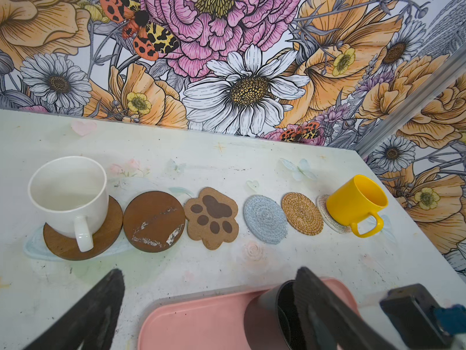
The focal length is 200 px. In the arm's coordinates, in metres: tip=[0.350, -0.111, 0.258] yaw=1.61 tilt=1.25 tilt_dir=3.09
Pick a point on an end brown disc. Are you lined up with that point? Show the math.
End brown disc: at (59, 242)
Spot straight below the gripper: (159, 341)
Gap right in the image ≈ -0.164 m
Gap up in the image ≈ 0.102 m
Image right, in the arm's axes = (cos(yaw), sin(yaw)) = (cos(1.61), sin(1.61)) = (-0.039, 0.999)
Image up, in the arm's axes = (-sin(yaw), cos(yaw)) = (-0.999, -0.039)
Move = gap right × image right + gap up × image up = -0.164 × (-0.039, 0.999) + 0.102 × (-0.999, -0.039) = (-0.096, -0.168) m
New position = tip + move = (0.350, -0.111) + (-0.096, -0.168) = (0.254, -0.279) m
Distance to move = √((-0.096)² + (-0.168)²) = 0.193 m
Lined up (within 0.02 m)? 0.193 ≥ 0.02, so no
